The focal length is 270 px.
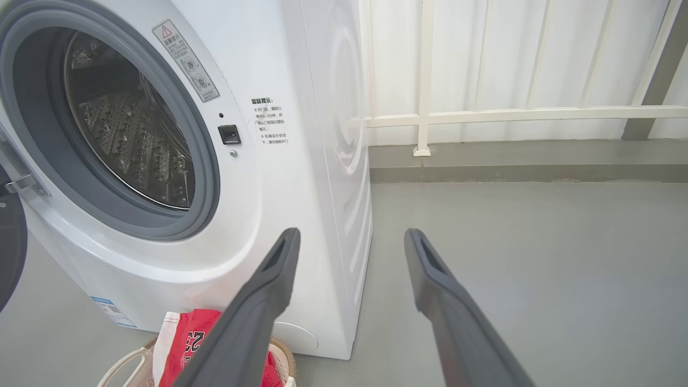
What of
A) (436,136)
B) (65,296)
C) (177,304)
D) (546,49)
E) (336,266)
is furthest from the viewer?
(436,136)

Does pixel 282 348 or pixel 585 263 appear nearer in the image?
pixel 282 348

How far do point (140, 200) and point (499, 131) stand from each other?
1.143 meters

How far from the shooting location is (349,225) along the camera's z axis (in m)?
0.445

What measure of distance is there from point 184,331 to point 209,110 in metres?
0.357

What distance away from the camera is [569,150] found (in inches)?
36.15

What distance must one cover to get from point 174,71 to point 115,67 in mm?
376

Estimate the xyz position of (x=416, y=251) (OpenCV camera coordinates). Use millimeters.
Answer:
(24, 20, 86)

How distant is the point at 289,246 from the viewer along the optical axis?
88mm

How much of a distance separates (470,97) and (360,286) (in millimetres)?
780

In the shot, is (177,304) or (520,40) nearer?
(177,304)

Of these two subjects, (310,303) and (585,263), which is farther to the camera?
(585,263)

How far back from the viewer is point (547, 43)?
0.808 m

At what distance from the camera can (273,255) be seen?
8.6 centimetres

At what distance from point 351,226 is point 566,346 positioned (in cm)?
44.4

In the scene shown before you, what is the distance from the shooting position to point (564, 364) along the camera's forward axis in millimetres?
428

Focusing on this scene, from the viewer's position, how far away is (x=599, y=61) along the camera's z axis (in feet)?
2.592

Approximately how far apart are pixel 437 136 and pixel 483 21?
40.5 cm

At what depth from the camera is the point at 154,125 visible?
60.3cm

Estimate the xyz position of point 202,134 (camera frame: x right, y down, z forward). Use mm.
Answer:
(-157, -65, 294)

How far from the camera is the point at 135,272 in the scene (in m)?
0.439

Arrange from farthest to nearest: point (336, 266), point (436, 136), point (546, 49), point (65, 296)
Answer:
point (436, 136) > point (546, 49) > point (65, 296) > point (336, 266)

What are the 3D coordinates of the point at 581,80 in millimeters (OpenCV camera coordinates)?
(797, -372, 845)
